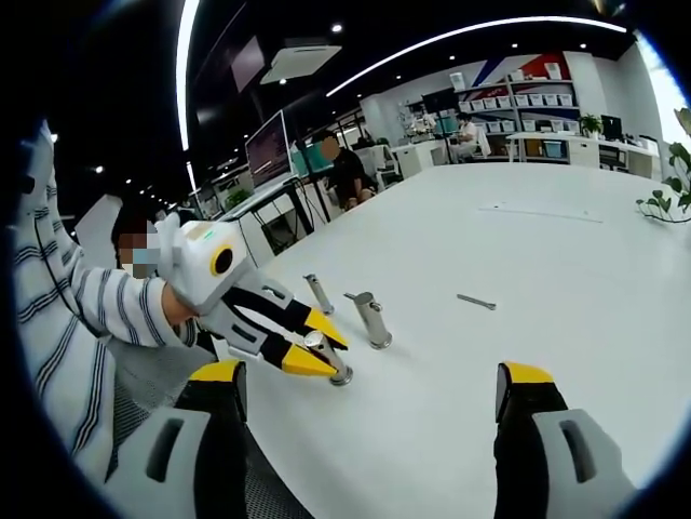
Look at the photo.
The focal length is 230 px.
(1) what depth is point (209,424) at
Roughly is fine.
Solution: 7 cm, roughly.
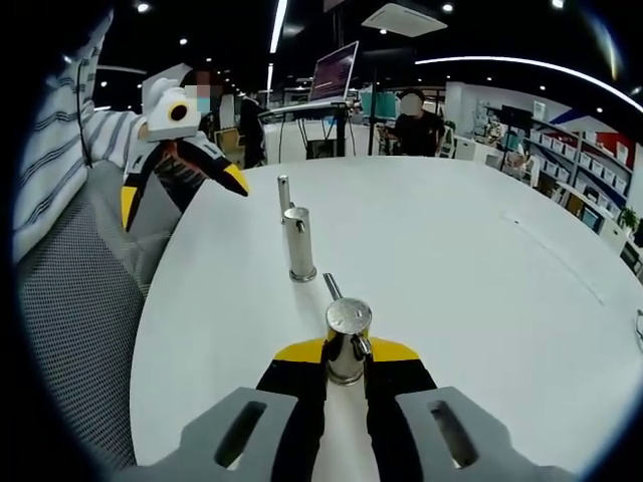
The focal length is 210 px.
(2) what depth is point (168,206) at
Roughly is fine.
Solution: 29 cm, roughly.
